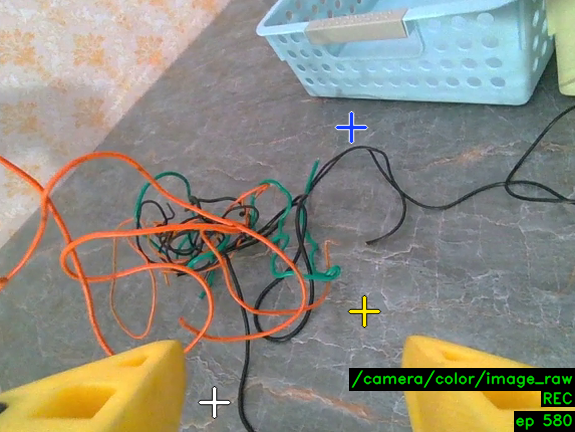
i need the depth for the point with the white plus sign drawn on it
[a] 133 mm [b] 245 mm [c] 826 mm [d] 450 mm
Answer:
[b]
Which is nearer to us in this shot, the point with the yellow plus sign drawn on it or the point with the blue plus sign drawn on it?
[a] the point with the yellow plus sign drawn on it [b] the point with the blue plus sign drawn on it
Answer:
[a]
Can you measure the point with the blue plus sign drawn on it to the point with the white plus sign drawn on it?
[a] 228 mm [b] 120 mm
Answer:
[a]
